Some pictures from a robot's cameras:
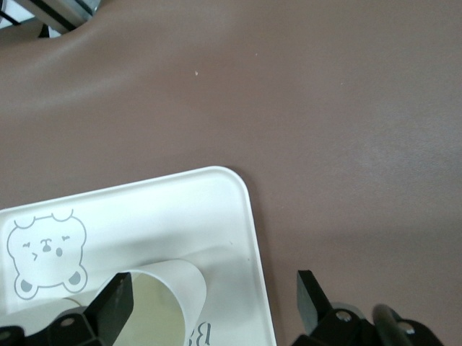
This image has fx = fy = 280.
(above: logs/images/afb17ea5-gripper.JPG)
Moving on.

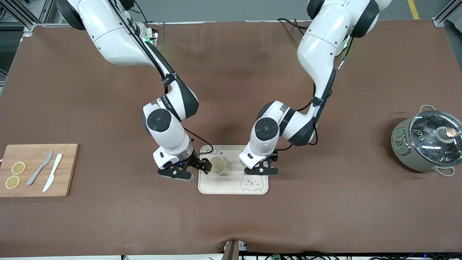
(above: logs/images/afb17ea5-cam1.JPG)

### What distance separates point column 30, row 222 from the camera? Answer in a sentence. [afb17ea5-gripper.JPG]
Point column 30, row 222 lies at roughly 31.3 centimeters from the camera.

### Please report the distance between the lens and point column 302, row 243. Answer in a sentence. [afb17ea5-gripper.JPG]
The z-distance from the camera to point column 302, row 243 is 26.0 centimeters.

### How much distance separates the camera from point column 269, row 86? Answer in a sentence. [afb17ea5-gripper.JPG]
The distance between the lens and point column 269, row 86 is 27.7 centimeters.

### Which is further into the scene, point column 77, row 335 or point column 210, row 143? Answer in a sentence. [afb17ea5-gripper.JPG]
Of point column 77, row 335 and point column 210, row 143, the one farther from the camera is point column 210, row 143.

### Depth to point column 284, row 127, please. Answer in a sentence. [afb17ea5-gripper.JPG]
The range from the camera to point column 284, row 127 is 27.1 centimeters.

